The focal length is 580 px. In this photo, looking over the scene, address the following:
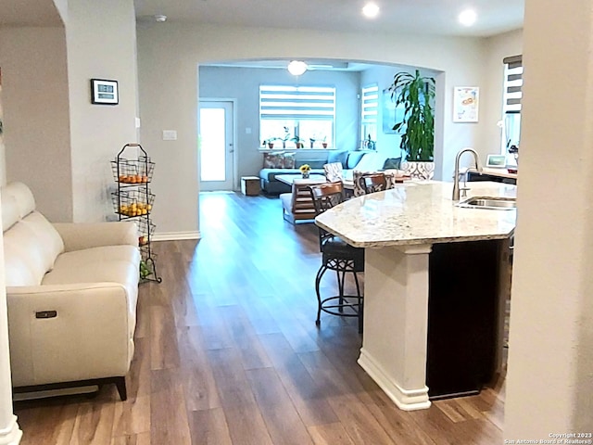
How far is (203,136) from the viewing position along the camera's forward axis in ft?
41.3

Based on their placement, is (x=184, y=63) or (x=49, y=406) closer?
(x=49, y=406)

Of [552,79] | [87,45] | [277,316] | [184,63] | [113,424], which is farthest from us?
[184,63]

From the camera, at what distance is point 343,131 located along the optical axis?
43.6ft

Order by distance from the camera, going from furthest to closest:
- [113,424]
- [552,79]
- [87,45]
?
[87,45] > [113,424] > [552,79]

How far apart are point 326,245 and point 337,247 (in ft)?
0.31

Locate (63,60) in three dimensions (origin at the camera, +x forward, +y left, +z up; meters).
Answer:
(4.66, 1.87, 1.30)

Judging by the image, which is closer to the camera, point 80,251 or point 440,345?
point 440,345

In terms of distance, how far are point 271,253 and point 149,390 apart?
336cm

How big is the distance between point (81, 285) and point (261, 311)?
175 centimetres

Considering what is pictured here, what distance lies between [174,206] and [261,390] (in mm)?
4423

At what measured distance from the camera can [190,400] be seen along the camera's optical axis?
2.82 metres

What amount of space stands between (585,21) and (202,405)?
2.36 meters

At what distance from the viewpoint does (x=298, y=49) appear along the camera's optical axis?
24.0 ft

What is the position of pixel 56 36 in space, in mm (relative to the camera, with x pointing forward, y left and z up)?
(4633, 1914, 1484)

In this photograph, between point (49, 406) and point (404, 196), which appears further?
point (404, 196)

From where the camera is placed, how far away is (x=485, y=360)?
2900 mm

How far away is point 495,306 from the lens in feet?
9.43

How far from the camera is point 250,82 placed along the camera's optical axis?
12555 millimetres

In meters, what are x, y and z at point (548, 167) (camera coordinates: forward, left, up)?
(1.04, -0.45, 0.10)

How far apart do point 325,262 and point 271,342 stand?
2.28ft

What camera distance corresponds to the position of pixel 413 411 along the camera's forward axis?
106 inches

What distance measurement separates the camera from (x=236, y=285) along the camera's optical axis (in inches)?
196
